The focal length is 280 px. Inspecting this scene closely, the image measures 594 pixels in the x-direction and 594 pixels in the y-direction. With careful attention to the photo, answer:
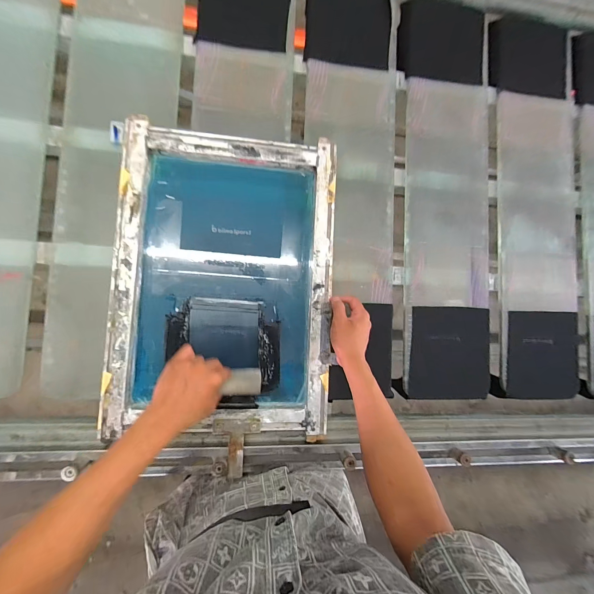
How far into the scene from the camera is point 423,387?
69.0cm

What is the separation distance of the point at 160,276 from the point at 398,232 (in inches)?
19.34

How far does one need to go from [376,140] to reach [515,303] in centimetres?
47.9

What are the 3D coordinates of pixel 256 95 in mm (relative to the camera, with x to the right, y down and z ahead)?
(-80, -402, 563)

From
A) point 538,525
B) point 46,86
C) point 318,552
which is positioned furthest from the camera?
point 538,525

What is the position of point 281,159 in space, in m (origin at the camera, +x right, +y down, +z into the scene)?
(-0.030, -0.263, 0.542)

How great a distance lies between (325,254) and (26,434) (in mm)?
601

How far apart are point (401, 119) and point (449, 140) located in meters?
0.110

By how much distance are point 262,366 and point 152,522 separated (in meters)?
0.280

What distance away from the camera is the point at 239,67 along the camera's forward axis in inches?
21.93

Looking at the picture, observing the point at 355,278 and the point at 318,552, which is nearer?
the point at 318,552

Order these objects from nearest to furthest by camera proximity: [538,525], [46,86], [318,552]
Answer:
[318,552] < [46,86] < [538,525]

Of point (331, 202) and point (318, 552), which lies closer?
point (318, 552)

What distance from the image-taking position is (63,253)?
0.507m

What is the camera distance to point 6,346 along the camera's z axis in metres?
0.477

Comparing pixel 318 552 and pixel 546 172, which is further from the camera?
pixel 546 172

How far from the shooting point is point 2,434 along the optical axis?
465mm

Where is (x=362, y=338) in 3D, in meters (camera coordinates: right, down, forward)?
(0.109, 0.069, 0.470)

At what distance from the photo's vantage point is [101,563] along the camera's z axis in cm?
104.0

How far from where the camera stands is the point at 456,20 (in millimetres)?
598

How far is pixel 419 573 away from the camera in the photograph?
275 mm

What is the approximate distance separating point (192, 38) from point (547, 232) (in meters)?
0.839

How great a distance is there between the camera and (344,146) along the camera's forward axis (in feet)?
1.924
